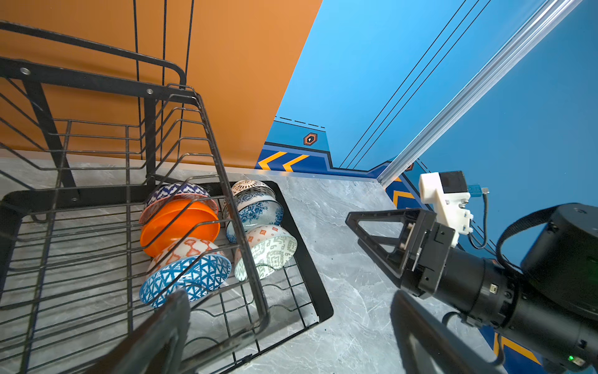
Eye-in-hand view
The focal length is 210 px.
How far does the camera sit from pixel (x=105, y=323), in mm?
283 millimeters
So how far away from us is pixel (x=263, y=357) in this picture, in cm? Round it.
34 centimeters
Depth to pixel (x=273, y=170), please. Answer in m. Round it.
0.67 meters
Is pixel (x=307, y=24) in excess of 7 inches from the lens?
yes
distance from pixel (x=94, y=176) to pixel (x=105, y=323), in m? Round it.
0.25 meters
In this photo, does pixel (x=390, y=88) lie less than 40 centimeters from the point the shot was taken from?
no
